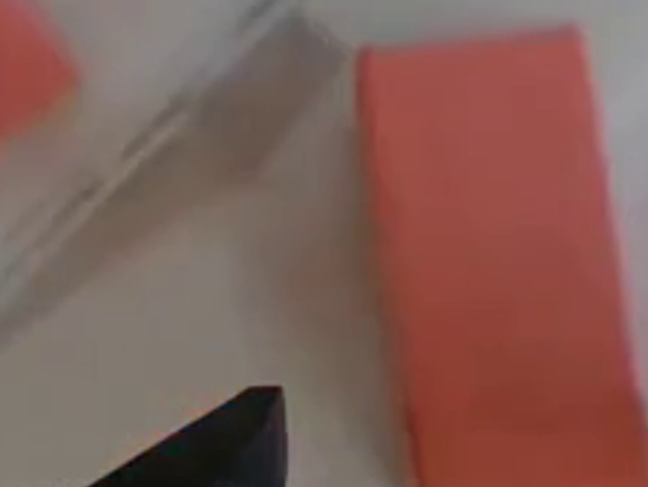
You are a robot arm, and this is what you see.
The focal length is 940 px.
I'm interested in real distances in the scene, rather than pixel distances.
From the spot at pixel (197,410) to the spot at pixel (298,93) it is five centimetres.
The distance of the spot at pixel (223,59) from the spot at pixel (401,174) is about four centimetres.
When the spot at pixel (401,174) and the spot at pixel (326,1) are compared by distance to the camera, the closer is the spot at pixel (401,174).
Seen from the camera, the spot at pixel (398,462) lies at a depth of thirteen centimetres.
The real-world distance between the spot at pixel (326,1) and the spot at pixel (398,462) is approximately seven centimetres.
The range from the camera to the spot at pixel (298,93) is fourteen centimetres.
Of the spot at pixel (439,110) and the spot at pixel (223,59), the one nearer the lens is the spot at pixel (439,110).
